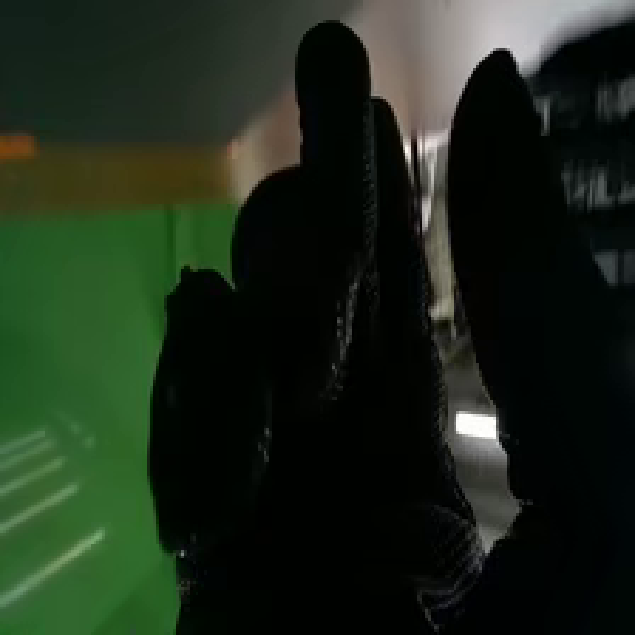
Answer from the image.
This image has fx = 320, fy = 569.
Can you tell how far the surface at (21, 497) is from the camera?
~81 cm

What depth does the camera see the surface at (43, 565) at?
~84 cm

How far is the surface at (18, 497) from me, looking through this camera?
~80 cm

